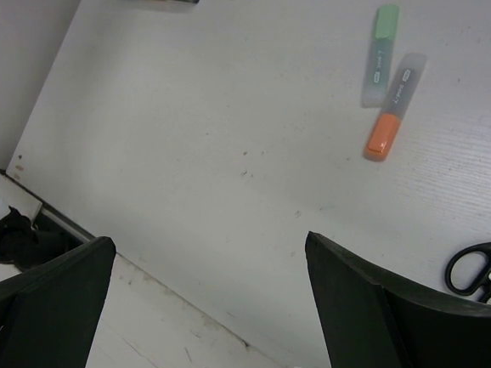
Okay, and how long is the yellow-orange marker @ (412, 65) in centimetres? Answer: 12.6
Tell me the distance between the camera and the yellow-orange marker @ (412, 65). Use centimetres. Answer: 35.8
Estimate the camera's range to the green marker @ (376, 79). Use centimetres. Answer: 36.6
